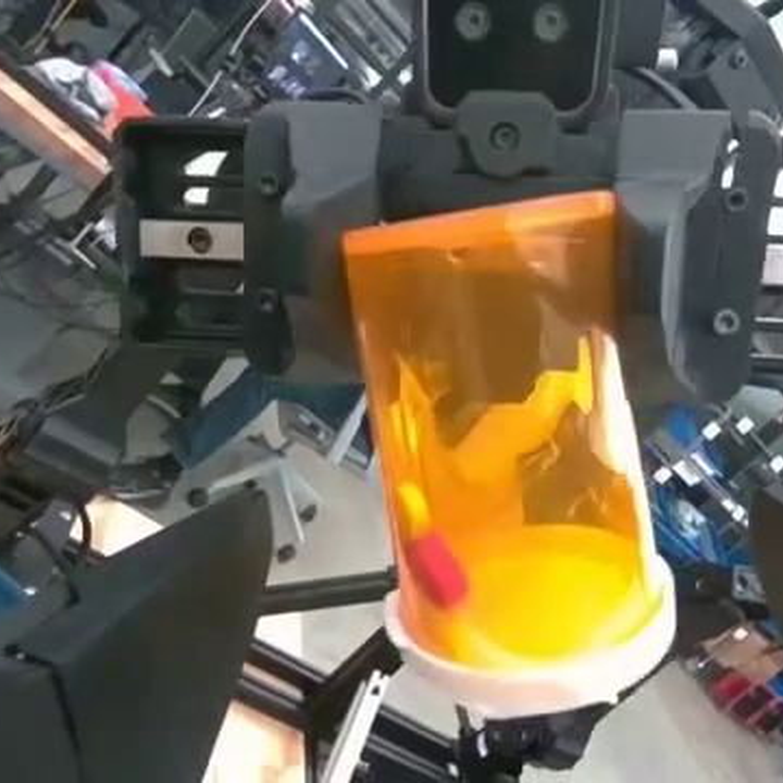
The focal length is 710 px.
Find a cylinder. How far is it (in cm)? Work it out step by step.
Location: (531, 597)
Opposite edges: (472, 211), (544, 710)
Size in pixels = √((544 - 472)² + (710 - 211)²) = 504 px
Actual size ≈ 6.9 cm
Depth = focal length × actual size / size in pixels = 710 × 6.9 / 504 = 9.7 cm
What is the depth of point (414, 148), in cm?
17.1
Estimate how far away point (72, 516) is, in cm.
64.1
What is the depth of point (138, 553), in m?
0.08
